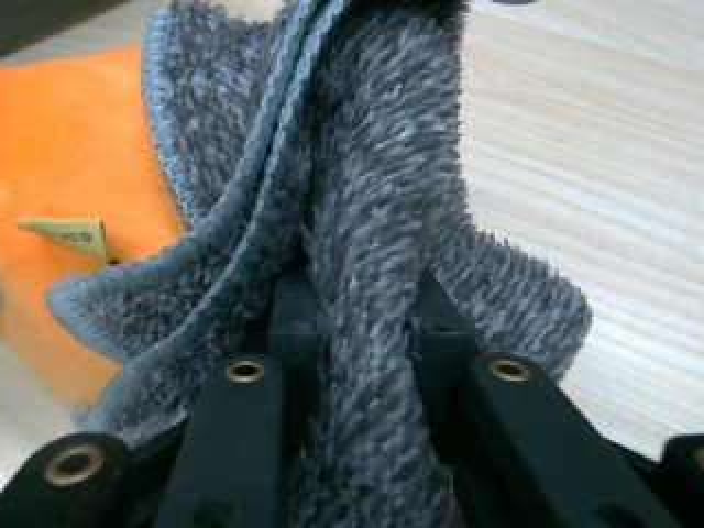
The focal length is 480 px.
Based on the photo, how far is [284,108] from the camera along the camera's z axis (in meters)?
0.084

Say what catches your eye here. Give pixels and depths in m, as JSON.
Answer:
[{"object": "small tan tag", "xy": [67, 236], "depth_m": 0.089}]

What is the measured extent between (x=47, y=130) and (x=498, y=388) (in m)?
0.098

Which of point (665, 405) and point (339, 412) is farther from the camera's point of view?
point (665, 405)

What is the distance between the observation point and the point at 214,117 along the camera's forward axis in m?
0.093

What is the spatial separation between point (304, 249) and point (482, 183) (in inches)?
6.63

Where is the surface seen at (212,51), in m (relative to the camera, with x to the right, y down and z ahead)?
(-0.030, -0.045, 0.099)

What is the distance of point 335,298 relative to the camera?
82mm

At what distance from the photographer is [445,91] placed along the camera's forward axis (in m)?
0.091

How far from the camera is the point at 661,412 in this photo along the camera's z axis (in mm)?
193

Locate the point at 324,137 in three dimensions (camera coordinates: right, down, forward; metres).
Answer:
(-0.005, -0.024, 0.090)

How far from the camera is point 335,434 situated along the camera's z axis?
0.074m

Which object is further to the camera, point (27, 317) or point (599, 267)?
point (599, 267)

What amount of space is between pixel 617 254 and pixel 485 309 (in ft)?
0.481

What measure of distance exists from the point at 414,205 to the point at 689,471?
0.169 ft

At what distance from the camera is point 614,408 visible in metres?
0.192

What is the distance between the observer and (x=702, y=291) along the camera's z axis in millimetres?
218
